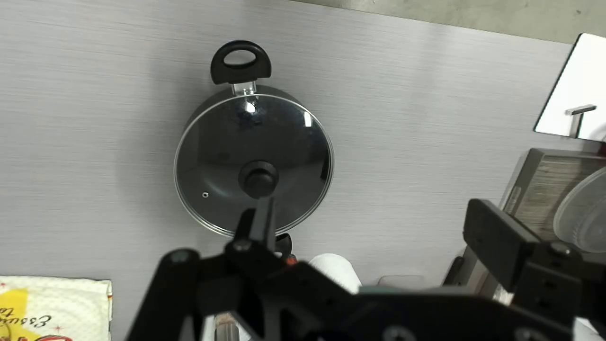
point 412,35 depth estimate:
61 centimeters
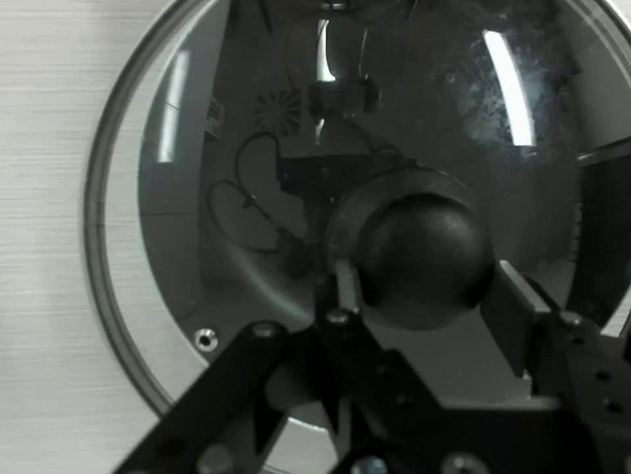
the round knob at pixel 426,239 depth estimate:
16 centimeters
